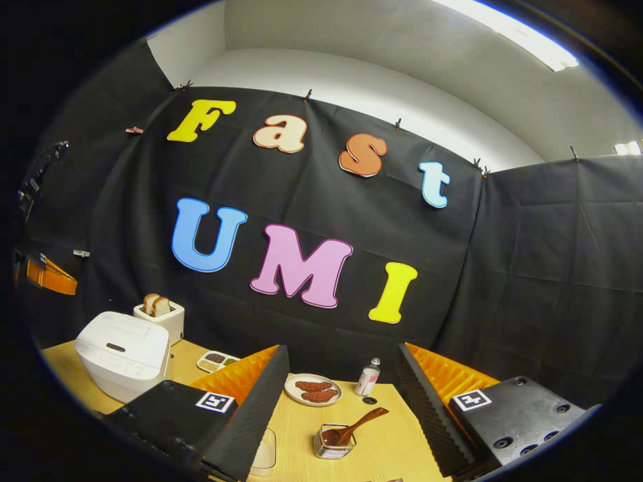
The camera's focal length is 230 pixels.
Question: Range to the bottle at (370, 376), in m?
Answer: Depth: 0.607 meters.

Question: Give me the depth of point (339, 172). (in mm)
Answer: About 964 millimeters.

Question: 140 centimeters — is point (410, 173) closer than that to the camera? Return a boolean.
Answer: true

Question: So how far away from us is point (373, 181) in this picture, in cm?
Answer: 98.3 centimeters, roughly.

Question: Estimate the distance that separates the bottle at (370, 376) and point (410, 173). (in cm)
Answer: It comes to 104.0 centimeters.

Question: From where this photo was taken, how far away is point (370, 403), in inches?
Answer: Roughly 22.2 inches.

